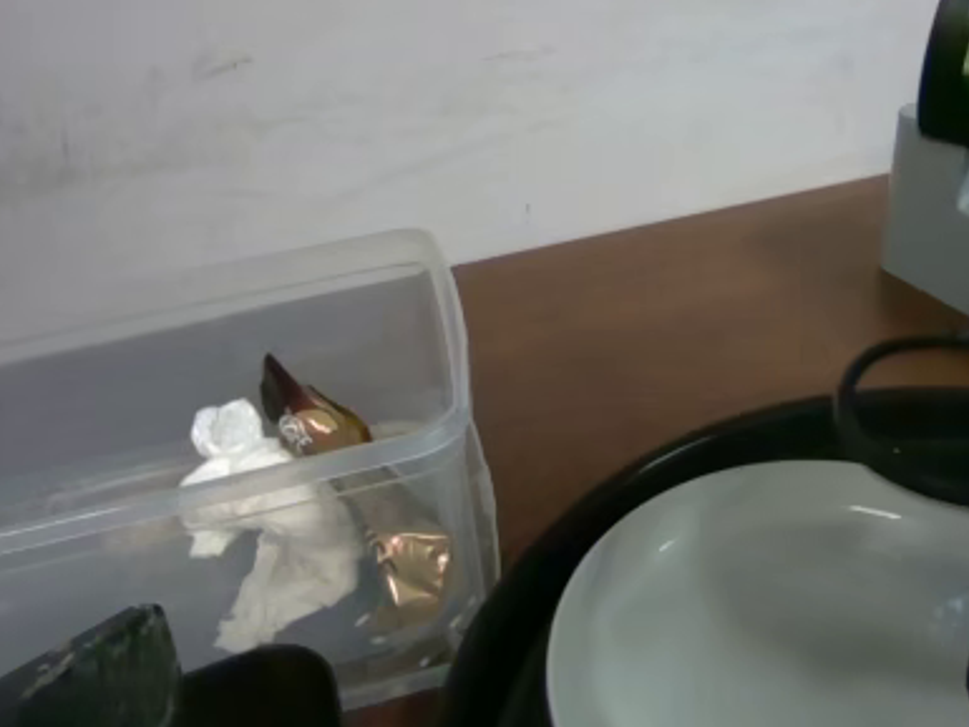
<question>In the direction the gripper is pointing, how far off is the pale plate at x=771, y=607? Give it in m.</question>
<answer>0.161 m</answer>
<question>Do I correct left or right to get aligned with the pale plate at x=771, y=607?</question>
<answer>right</answer>
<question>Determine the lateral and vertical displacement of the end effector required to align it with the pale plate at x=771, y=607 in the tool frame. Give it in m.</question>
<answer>0.071 m right / 0.145 m down</answer>
